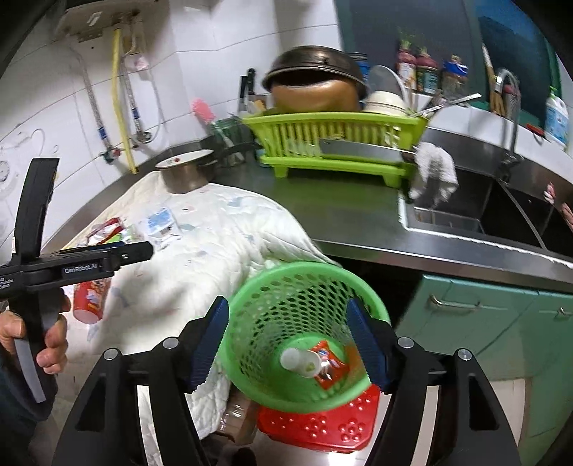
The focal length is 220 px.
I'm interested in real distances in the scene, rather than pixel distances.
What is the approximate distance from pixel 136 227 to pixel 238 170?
1.219ft

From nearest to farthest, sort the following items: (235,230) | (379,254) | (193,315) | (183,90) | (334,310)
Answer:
(193,315)
(379,254)
(235,230)
(334,310)
(183,90)

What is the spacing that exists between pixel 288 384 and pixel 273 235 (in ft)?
1.167

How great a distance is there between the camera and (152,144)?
2.146 ft

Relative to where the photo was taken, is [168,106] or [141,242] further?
[168,106]

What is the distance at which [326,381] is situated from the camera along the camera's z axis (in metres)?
0.438

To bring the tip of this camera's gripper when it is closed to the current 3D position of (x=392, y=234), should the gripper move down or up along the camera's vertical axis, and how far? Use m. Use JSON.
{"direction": "up", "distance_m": 0.053}

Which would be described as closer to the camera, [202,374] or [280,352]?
[202,374]

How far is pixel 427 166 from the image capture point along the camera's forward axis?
1.124 ft

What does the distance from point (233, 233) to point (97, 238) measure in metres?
0.364

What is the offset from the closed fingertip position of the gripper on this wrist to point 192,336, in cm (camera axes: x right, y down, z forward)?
(-4.0, 0.2, -4.9)

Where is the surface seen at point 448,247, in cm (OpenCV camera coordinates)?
(28.7, 0.7, 31.1)

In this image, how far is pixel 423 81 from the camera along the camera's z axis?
0.486m

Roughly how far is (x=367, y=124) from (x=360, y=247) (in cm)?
26.8

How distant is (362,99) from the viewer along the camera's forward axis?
45.6cm

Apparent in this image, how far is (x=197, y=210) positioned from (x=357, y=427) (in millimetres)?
635

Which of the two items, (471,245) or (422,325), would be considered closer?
(471,245)

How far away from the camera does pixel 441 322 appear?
38.7 cm

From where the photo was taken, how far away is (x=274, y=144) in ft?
1.718

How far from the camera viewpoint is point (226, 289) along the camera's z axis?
1.125 feet

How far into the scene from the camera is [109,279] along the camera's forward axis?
0.352 meters

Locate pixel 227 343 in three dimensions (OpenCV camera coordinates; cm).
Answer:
(-9.2, 15.9, 31.6)

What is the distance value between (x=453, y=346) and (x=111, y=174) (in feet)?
3.825

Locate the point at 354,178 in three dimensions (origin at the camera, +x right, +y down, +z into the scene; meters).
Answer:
(0.176, -0.167, 0.532)

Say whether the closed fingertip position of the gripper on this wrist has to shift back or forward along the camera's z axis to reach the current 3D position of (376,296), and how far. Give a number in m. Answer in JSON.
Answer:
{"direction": "forward", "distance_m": 0.207}

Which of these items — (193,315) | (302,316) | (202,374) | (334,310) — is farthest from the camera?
(302,316)

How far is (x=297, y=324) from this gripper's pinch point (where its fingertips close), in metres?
0.421
